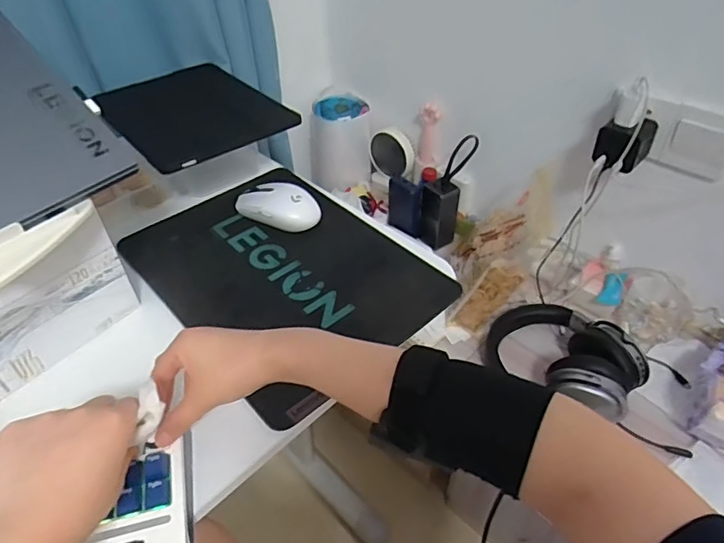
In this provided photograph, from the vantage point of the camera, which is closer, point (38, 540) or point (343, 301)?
point (38, 540)

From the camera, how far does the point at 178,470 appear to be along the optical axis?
1.252 ft

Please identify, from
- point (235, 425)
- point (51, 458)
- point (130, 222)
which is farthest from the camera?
point (130, 222)

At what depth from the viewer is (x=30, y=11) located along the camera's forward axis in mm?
629

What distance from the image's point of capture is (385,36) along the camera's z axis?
3.444ft

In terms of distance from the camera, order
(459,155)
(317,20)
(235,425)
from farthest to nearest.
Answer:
(317,20)
(459,155)
(235,425)

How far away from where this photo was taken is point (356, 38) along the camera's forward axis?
1.076 metres

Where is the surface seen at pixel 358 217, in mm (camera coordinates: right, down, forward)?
(-5, -68, 646)

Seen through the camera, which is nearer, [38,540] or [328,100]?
[38,540]

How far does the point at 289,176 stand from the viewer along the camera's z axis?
2.337ft

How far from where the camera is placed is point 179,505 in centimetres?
36.6

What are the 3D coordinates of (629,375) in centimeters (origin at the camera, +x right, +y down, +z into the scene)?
(36.0, 13.9, 68.2)

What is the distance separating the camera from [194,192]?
69.4 centimetres

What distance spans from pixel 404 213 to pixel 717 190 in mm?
495

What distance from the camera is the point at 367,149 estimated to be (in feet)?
3.650

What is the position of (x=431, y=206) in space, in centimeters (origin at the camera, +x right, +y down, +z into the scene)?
(13.0, -12.2, 94.8)

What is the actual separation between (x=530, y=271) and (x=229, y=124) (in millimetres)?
544

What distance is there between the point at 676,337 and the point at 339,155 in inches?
27.62

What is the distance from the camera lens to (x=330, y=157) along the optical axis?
1.076m

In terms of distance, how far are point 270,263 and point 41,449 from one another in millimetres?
322

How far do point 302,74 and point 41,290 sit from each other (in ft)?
2.785

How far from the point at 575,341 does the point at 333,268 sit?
43.2 centimetres

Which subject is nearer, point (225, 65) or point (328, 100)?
point (225, 65)
